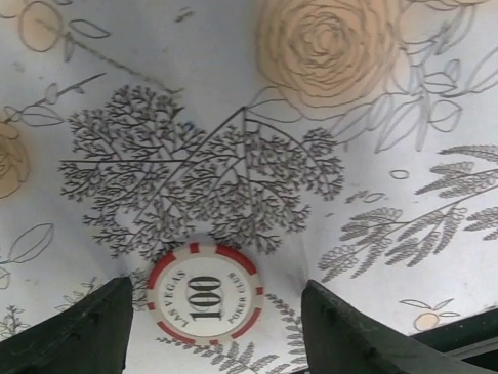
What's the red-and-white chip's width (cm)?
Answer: 4.0
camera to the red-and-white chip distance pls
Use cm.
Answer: 15.2
